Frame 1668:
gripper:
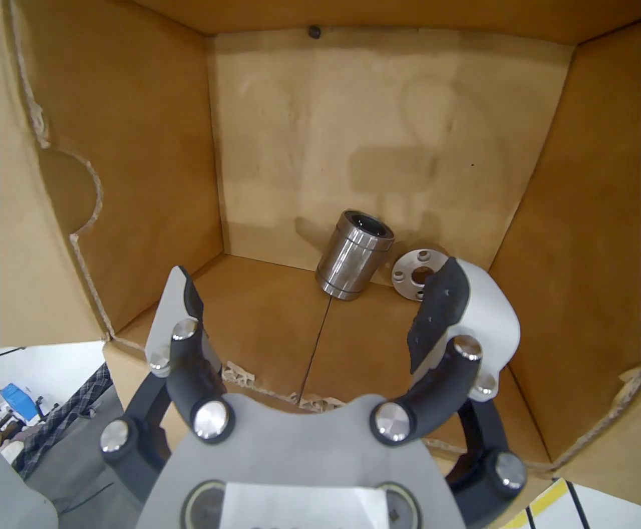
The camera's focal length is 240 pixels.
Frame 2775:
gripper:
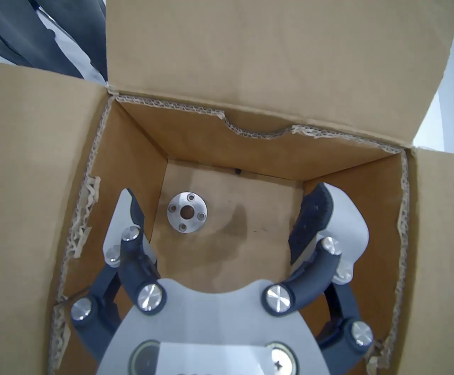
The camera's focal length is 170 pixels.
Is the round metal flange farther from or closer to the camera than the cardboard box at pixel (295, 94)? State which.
farther
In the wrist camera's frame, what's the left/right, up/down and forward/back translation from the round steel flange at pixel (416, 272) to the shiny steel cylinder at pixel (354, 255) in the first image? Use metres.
left: 0.066 meters; up: 0.015 meters; back: 0.025 meters
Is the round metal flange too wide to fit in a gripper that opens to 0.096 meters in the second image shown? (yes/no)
no
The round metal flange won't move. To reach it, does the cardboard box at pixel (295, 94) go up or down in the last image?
down
